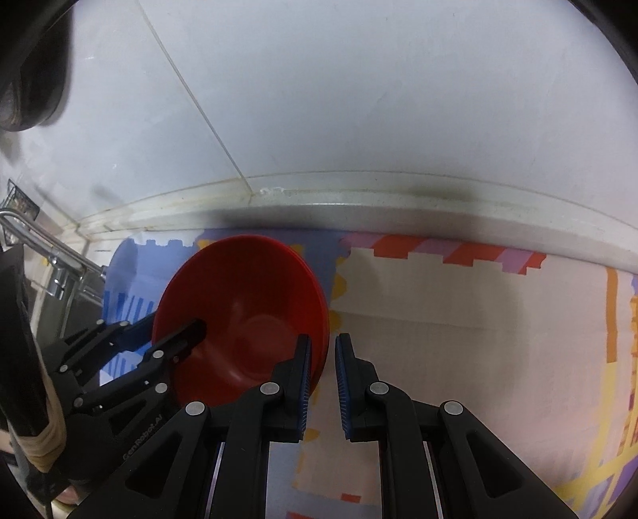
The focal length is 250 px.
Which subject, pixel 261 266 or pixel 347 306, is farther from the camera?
pixel 347 306

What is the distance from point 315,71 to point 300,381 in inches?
5.57

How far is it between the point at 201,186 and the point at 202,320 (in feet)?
0.402

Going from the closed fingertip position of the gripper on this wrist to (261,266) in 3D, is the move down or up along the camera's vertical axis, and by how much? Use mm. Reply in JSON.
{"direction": "up", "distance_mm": 42}

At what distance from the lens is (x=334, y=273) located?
0.617 feet

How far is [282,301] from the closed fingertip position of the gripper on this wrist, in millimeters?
46

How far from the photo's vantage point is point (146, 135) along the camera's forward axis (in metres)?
0.136

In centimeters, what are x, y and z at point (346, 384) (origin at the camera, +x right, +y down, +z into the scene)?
(0.9, 3.9, 8.1)

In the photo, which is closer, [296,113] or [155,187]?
[296,113]

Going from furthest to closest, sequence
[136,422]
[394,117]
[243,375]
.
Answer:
[243,375] > [394,117] > [136,422]

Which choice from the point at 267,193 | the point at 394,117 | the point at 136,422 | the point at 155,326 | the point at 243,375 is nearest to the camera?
the point at 136,422

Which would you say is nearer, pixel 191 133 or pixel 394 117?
pixel 394 117

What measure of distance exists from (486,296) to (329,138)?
0.154m

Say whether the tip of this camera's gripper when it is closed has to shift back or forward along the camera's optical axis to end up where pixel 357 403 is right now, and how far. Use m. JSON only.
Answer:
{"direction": "back", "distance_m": 0.057}

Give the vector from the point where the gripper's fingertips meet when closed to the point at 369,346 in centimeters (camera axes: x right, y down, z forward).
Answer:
(3.1, 1.3, 3.4)

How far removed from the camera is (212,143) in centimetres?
14.8

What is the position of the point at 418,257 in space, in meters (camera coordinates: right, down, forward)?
(0.071, -0.013, 0.173)

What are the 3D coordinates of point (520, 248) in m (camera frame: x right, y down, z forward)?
(0.162, -0.021, 0.151)

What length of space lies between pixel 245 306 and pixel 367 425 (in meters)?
0.129

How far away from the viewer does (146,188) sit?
0.666ft

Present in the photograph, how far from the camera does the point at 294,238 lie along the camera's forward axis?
0.206 meters

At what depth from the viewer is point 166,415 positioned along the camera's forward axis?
0.271ft

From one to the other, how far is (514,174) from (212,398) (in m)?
0.254

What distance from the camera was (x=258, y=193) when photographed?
7.57 inches

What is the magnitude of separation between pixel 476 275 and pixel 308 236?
13.8 centimetres

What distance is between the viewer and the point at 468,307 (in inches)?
6.02

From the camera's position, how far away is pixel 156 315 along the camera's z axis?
139 millimetres
